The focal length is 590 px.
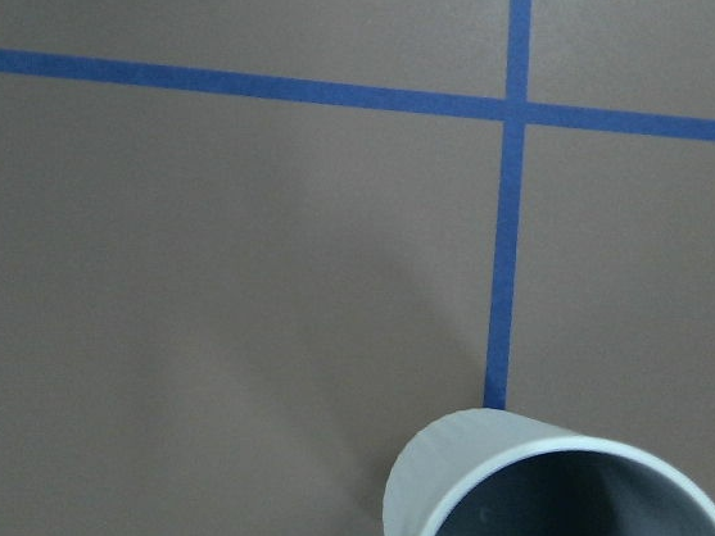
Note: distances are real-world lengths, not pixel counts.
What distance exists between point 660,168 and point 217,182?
0.195m

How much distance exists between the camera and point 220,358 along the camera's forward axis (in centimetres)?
24.7

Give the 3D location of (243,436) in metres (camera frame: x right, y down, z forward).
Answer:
(-0.047, 0.070, 0.247)

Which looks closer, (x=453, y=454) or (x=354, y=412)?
(x=453, y=454)

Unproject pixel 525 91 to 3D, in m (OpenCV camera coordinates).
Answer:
(0.074, -0.078, 0.261)

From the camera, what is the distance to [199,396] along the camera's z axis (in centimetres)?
24.6

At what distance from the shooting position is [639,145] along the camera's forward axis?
10.43 inches

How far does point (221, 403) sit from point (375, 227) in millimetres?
98

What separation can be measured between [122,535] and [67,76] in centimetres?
19.0

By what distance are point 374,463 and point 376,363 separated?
4.2 centimetres

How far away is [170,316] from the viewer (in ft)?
0.804

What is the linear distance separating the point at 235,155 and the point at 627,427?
0.677ft

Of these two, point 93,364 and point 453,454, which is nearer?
point 453,454

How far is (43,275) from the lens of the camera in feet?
0.791

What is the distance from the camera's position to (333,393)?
25.1cm

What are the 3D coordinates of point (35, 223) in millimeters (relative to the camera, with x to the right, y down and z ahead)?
(-131, -18, 241)

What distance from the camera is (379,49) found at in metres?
0.255

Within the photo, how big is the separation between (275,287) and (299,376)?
0.039m

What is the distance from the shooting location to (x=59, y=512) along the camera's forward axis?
240 mm

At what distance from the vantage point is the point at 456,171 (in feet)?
0.844
